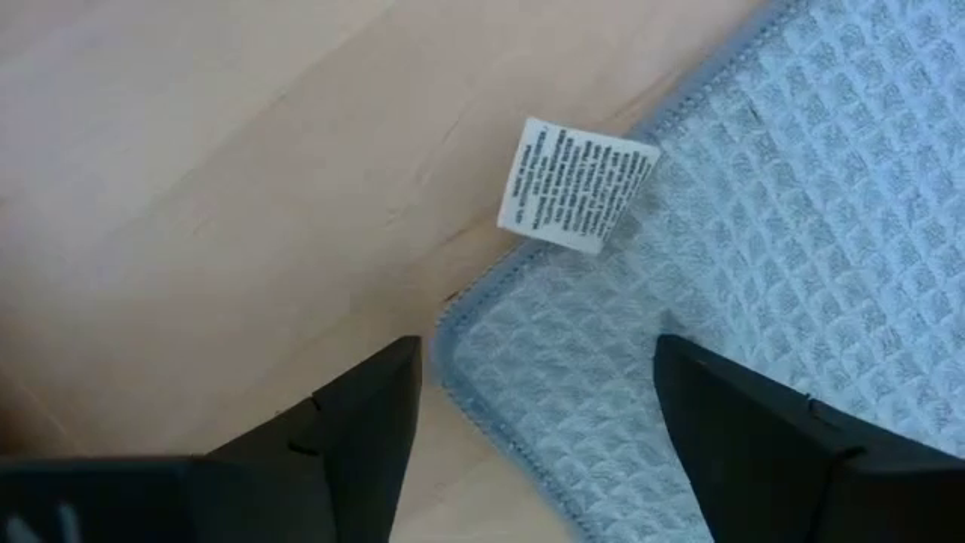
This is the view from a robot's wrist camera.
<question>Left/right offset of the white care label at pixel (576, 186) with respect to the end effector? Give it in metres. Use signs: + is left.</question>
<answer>-0.008</answer>
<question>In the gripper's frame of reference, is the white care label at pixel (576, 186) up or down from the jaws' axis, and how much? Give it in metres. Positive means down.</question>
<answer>-0.038</answer>
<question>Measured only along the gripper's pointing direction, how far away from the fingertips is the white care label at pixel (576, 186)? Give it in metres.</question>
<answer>0.005</answer>
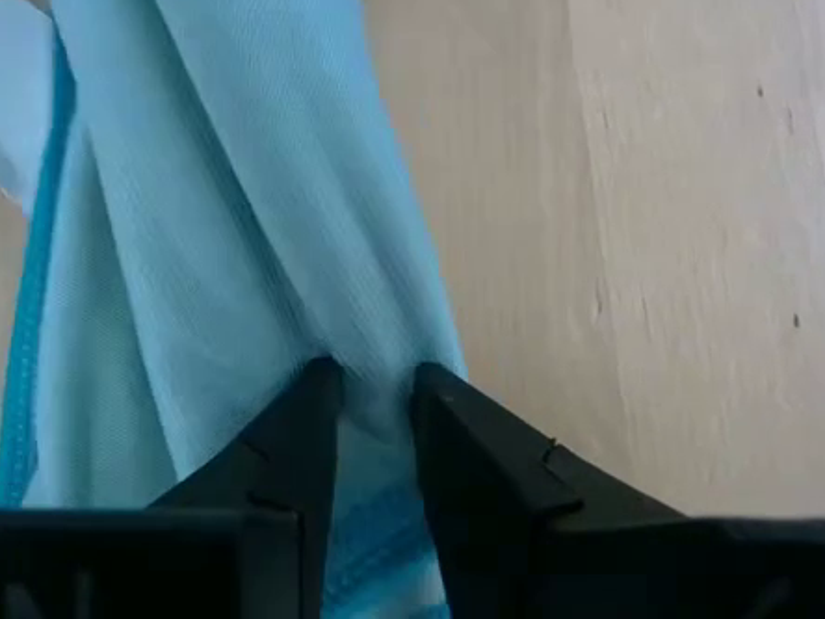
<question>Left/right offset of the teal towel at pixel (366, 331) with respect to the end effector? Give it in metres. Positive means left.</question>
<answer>0.003</answer>
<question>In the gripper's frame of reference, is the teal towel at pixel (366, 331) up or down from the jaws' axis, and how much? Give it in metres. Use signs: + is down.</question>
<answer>-0.013</answer>
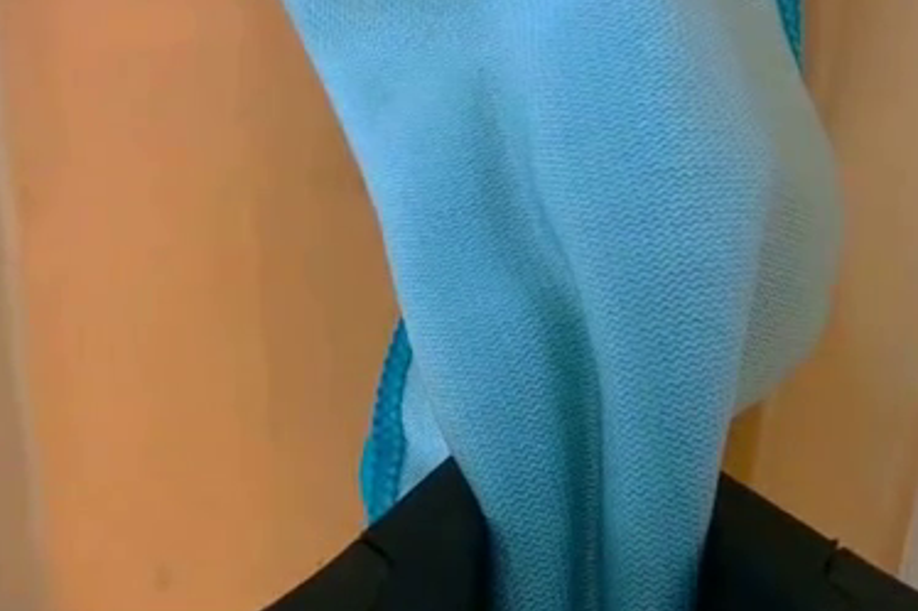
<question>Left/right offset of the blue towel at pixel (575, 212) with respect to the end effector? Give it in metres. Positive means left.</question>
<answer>0.003</answer>
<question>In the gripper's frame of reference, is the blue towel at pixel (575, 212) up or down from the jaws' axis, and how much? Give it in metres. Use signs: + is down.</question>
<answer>-0.040</answer>
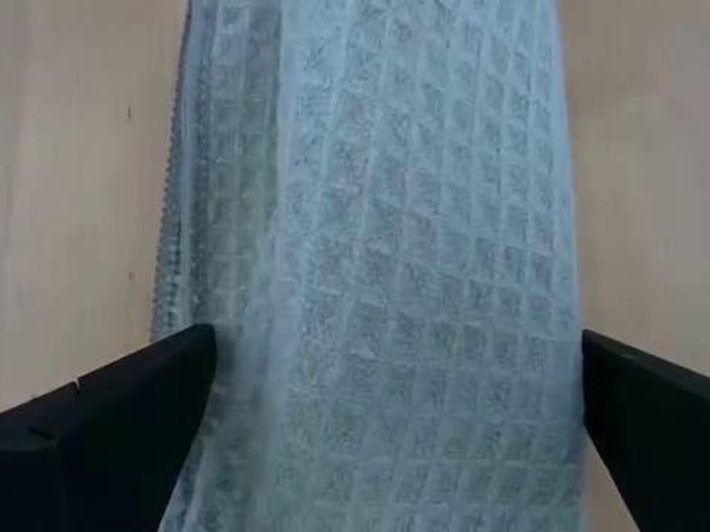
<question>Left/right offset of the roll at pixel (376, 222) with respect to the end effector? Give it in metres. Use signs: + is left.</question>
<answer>0.005</answer>
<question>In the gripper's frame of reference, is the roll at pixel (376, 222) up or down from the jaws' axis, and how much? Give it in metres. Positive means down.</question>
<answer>-0.035</answer>
